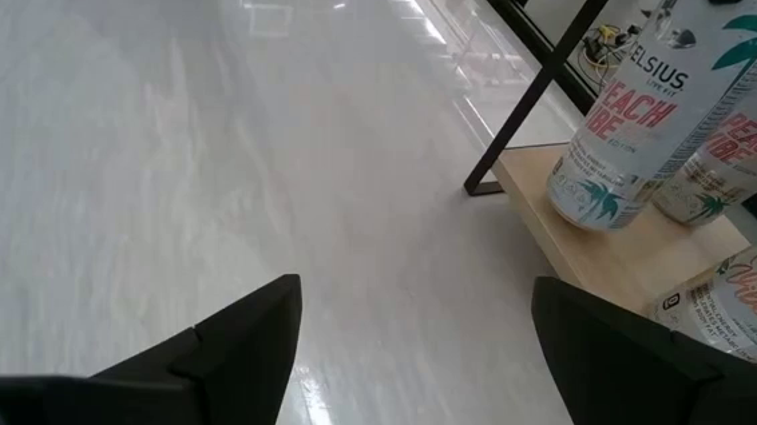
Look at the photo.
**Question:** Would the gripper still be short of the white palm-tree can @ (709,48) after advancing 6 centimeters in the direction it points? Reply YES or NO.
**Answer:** YES

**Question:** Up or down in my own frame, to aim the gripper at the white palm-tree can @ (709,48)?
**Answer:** Up

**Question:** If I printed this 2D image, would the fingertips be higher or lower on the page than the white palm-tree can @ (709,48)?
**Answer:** Lower

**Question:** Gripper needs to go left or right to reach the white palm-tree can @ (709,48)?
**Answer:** Right

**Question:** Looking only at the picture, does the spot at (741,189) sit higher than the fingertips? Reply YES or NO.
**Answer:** YES

